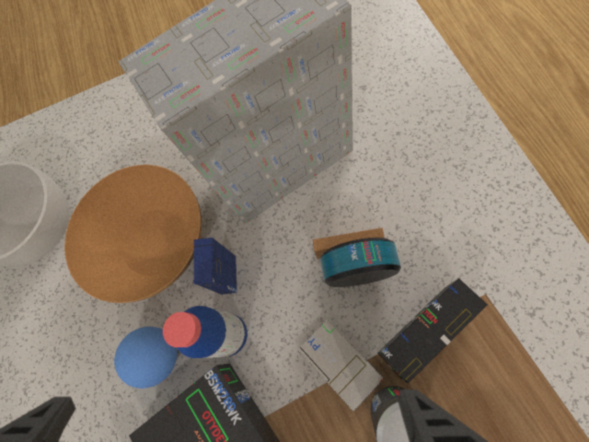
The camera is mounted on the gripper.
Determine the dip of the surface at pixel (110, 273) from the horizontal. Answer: 45°
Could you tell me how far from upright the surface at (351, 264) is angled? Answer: 75°
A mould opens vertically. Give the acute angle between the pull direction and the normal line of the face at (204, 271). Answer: 0°
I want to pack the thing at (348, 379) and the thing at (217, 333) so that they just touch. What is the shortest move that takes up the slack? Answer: 2.5 inches
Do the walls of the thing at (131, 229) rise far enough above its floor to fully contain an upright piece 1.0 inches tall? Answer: yes
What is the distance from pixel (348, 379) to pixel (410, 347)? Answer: 3.5 inches
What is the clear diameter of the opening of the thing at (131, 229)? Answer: 6.8 inches
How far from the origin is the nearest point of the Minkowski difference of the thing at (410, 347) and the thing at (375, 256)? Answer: 1.8 inches
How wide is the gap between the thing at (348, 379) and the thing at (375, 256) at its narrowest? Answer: 1.5 inches
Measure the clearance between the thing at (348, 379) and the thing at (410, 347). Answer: 0.5 inches
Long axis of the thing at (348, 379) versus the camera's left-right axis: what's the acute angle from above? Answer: 46°
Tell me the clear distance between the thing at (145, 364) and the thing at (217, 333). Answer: 1.1 inches
